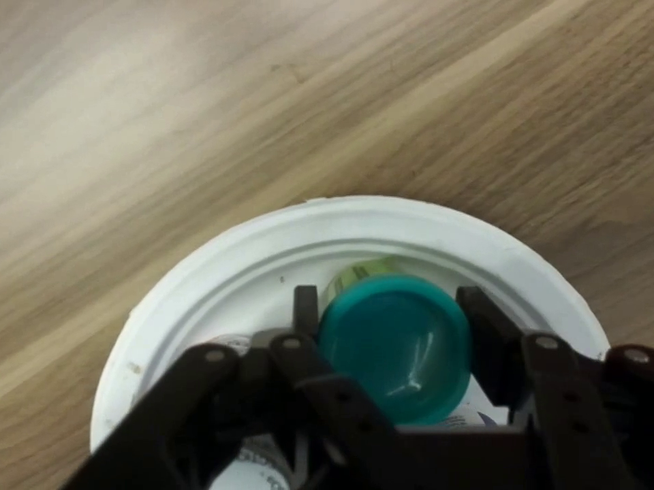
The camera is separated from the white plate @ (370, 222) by 183 millimetres.
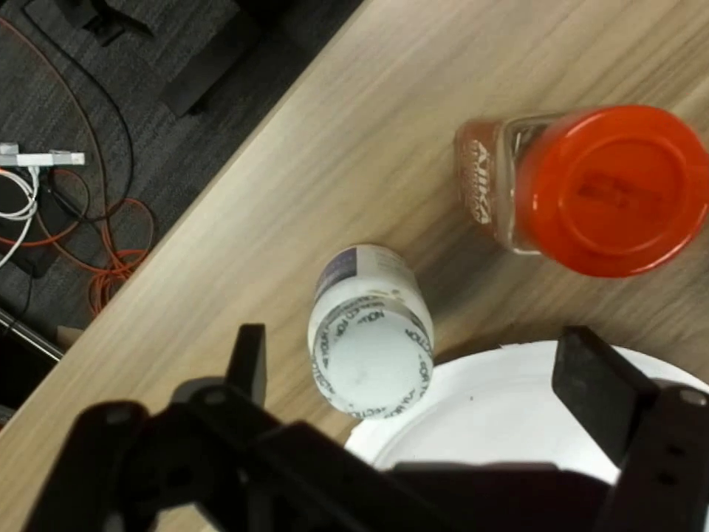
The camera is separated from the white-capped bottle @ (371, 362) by 175 millimetres.
